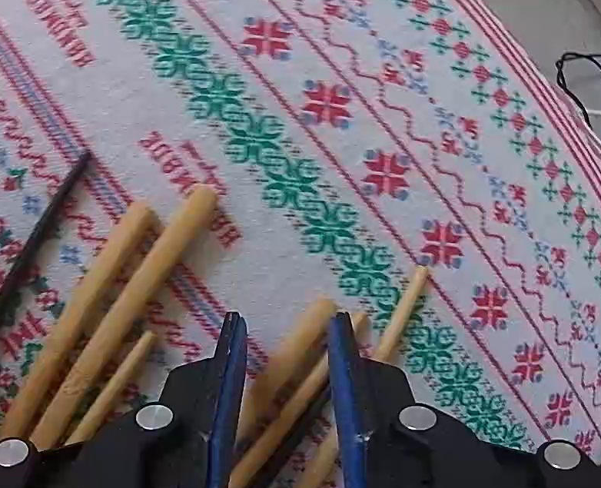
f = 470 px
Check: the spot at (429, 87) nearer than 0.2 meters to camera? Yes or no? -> Yes.
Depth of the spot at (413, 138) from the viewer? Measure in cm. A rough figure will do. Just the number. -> 13
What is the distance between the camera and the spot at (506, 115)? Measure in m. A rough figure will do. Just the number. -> 0.14
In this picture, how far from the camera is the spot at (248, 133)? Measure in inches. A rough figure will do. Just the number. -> 5
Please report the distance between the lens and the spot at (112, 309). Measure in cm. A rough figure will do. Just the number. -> 11
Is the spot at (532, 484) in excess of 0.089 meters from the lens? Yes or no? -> No.
